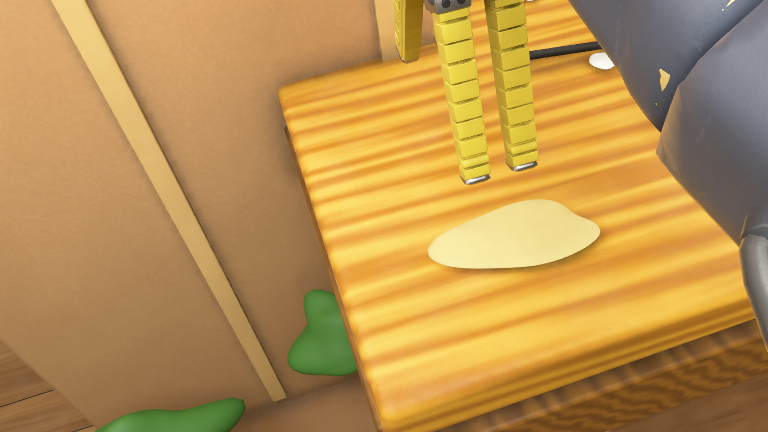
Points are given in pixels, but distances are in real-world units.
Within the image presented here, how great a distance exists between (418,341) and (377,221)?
135mm

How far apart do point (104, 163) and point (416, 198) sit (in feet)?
1.346

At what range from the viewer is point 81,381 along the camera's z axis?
3.316 feet

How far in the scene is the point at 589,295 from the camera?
0.483m

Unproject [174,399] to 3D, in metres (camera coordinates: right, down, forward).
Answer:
(-0.387, 0.339, 1.123)

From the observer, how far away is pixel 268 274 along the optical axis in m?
0.966

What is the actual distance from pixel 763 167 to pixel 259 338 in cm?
103.1

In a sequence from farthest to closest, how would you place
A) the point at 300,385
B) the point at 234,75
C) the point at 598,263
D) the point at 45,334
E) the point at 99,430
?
the point at 300,385 → the point at 45,334 → the point at 99,430 → the point at 234,75 → the point at 598,263

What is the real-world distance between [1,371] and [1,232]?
825mm

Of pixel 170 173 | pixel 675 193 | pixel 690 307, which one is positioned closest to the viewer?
pixel 690 307

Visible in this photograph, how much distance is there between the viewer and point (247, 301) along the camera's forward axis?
0.995m

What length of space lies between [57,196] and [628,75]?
76.5cm

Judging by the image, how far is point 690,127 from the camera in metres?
0.126

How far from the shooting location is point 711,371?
1.729ft

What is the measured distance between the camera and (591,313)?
47.2cm

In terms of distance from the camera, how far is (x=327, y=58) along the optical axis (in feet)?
2.410

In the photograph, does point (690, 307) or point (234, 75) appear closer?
point (690, 307)

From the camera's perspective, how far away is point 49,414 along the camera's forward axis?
1.312 m

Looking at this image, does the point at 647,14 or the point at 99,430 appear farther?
the point at 99,430

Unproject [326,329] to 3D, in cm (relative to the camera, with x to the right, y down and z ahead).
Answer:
(-8.7, 17.2, 92.1)

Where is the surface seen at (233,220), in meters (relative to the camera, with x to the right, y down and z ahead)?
(-0.215, 0.006, 0.867)

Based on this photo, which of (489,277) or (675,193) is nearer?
(489,277)

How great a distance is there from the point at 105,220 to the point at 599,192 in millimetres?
617
